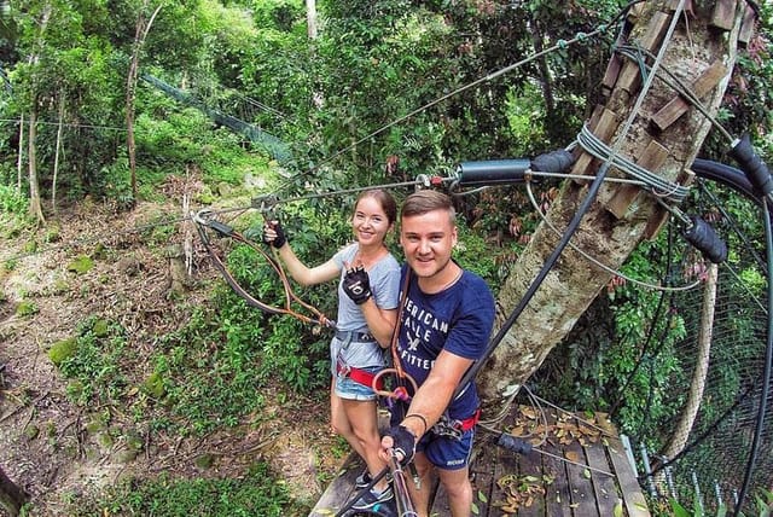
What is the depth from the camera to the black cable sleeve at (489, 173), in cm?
182.7
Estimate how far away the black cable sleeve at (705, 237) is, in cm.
191.2
